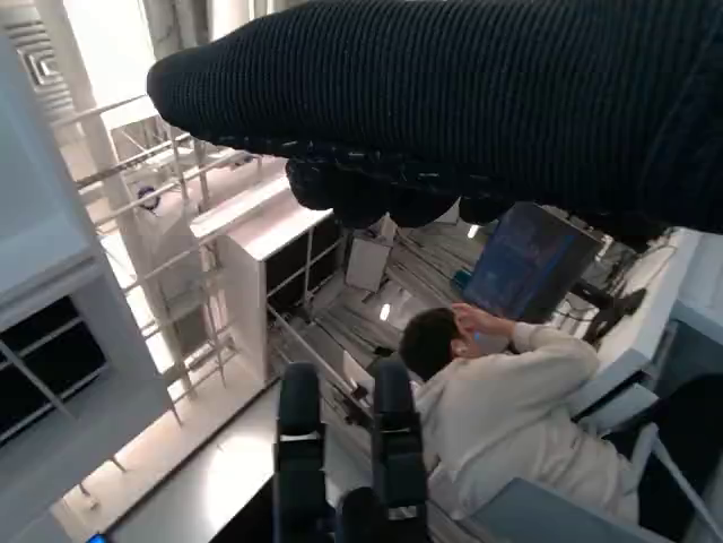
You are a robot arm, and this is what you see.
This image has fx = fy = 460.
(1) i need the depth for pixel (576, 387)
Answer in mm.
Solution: 939 mm
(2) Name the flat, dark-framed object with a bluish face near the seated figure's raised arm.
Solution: A computer monitor
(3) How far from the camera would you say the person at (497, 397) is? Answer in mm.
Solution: 955 mm
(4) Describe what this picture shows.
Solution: A tilted view of a bright indoor workspace shows a person in a light top sitting at a desk with a hand to their head, with white railings to the left and dark gripper parts in the foreground.
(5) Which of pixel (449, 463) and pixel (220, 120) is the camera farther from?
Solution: Pixel (449, 463)
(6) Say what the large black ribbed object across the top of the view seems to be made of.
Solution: Ribbed fabric or rubber
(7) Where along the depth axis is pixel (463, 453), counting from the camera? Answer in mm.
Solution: 978 mm
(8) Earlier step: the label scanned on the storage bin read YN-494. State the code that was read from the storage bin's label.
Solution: The storage bin's label read YN-494.
